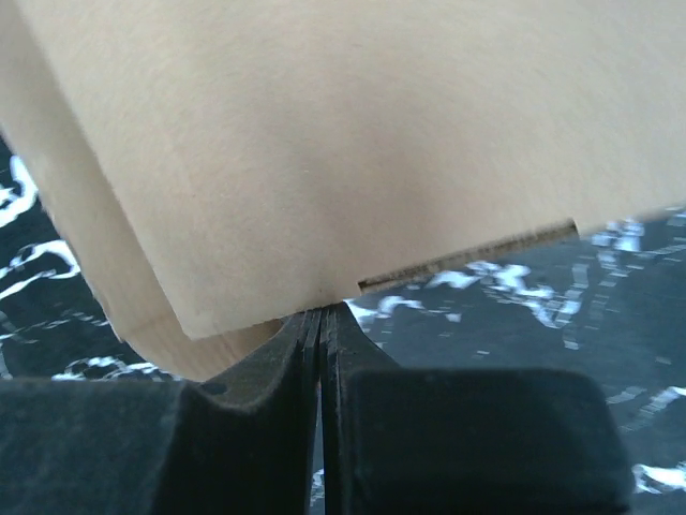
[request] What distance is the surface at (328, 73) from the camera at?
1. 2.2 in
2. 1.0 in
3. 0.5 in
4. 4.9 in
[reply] 4
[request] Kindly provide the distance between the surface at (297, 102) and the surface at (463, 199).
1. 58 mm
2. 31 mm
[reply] 1
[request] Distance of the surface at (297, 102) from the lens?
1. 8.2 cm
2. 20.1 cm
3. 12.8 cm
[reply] 3
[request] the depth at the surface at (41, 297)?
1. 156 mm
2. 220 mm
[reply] 2
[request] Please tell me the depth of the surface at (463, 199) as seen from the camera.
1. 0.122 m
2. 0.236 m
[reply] 1
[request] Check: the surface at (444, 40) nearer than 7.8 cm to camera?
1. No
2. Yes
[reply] 1
